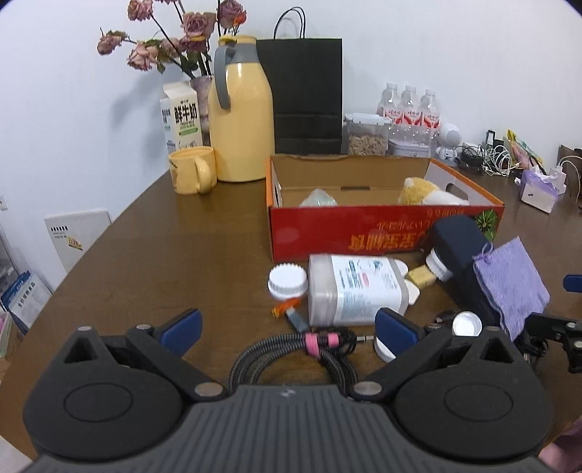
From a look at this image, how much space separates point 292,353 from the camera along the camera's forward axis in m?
0.21

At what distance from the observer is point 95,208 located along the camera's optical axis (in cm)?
84.5

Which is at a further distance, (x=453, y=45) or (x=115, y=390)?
(x=453, y=45)

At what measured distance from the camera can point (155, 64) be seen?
1.520 feet

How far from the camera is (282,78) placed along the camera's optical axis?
57.0 centimetres

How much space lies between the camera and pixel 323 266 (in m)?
0.23

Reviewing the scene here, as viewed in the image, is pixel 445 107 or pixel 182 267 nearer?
pixel 182 267

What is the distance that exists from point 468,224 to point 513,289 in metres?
0.09

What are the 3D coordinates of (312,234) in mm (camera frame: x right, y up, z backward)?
(24, 9, -291)

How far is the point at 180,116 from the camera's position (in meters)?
0.54

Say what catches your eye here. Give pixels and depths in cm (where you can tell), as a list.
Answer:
- coiled black braided cable (291, 357)
- dark brown wooden bench (163, 237): 37.2 cm
- pale wall (436, 43): 56.3 cm
- dried pink roses (197, 24): 39.9 cm

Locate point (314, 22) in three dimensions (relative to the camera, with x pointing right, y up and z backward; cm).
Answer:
(6.7, 60.4, -56.1)

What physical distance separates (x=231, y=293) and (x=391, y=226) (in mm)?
189

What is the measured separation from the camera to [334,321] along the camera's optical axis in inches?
8.46

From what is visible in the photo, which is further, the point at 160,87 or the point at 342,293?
the point at 160,87

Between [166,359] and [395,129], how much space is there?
30.76 inches

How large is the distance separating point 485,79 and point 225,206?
0.92 metres

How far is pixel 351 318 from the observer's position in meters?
0.21
